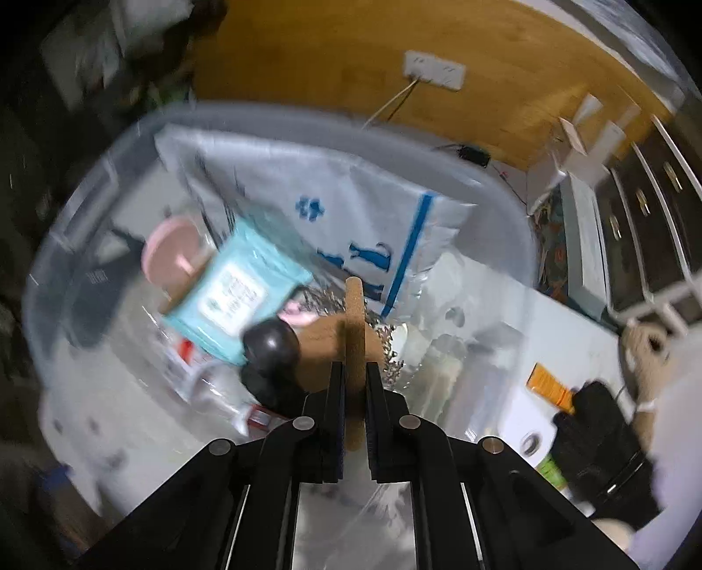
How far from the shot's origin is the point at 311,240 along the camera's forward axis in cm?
23.1

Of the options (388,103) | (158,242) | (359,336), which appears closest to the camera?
(359,336)

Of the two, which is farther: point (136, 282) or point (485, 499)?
point (136, 282)

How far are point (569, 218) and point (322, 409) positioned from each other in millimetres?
583

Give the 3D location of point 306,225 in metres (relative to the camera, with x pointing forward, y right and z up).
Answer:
(0.218, -0.039, 0.064)

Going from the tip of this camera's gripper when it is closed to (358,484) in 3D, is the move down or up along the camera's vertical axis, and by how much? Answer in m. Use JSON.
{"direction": "down", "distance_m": 0.170}

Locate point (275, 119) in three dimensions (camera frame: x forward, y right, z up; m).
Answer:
(0.163, -0.059, 0.136)

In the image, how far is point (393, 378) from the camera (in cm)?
25.3

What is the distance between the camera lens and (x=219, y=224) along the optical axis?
0.288 meters

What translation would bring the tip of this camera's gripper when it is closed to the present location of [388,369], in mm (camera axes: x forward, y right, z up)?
(126, 32, -30)

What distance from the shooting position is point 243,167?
0.620 feet

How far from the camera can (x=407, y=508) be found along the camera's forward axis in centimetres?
24.3

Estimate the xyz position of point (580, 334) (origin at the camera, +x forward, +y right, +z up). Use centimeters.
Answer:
(30.7, 35.0, -5.1)

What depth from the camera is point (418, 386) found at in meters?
0.241

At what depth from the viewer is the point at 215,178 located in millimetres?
218

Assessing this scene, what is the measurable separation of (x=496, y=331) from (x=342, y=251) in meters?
0.226

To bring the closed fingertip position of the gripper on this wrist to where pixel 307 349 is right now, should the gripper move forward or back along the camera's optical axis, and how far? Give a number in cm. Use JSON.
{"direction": "forward", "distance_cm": 10.5}

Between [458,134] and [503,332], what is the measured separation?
70.2 centimetres

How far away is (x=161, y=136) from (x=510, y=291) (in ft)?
1.517

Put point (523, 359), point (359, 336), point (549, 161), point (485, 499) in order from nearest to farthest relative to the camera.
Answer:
point (485, 499), point (359, 336), point (523, 359), point (549, 161)

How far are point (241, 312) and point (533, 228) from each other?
0.673m

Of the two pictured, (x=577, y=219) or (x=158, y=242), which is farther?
(x=577, y=219)

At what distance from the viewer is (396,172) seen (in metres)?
0.152

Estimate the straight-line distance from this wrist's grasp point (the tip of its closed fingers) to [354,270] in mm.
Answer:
122

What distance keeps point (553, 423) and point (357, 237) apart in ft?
1.094

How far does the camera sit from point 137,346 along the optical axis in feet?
1.004

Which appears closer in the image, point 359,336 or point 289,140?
point 359,336
